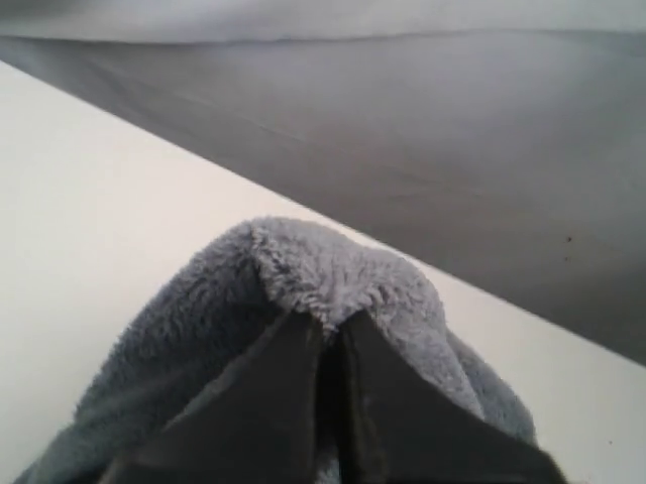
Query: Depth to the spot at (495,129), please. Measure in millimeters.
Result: 648 millimeters.
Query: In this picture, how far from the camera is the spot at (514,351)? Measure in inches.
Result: 15.8 inches.
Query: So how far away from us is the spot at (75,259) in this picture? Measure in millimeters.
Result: 372 millimeters.
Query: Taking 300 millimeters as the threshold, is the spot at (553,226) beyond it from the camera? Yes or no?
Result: Yes.
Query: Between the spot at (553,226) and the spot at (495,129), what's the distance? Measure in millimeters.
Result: 171 millimeters.
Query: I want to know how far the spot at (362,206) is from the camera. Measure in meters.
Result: 0.810 meters.
